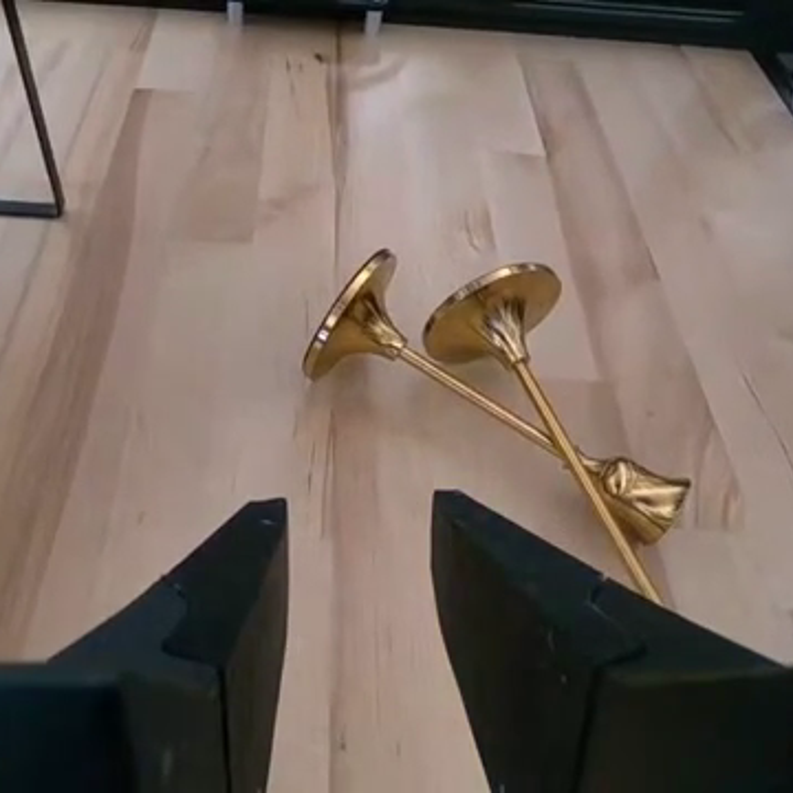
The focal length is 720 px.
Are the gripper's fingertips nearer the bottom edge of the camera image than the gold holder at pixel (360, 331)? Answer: Yes.
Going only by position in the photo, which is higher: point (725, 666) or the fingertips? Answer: The fingertips.
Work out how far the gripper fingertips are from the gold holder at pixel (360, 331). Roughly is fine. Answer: 20 cm.
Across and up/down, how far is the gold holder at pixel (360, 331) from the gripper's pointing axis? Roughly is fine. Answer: 2 cm right, 2 cm down.
